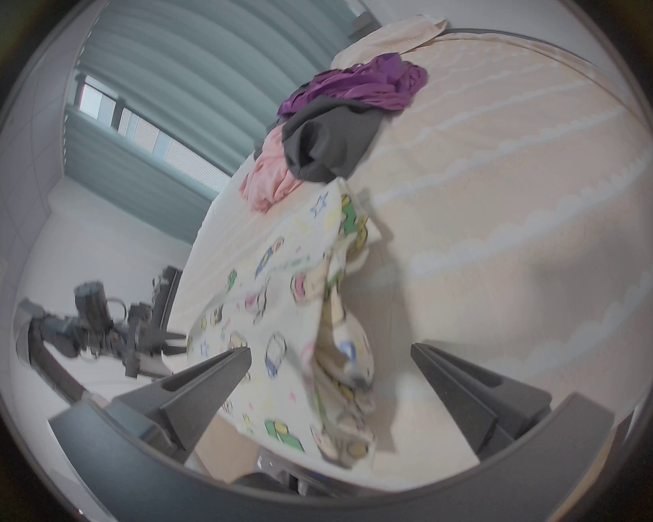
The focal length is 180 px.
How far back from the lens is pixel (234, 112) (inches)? 41.8 inches
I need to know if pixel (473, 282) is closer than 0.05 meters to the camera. no
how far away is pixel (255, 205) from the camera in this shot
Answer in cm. 33.2 centimeters
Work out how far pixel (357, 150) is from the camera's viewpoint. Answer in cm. 19.7 centimeters
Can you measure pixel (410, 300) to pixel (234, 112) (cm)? 176.1 centimeters
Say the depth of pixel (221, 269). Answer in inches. 16.3 inches
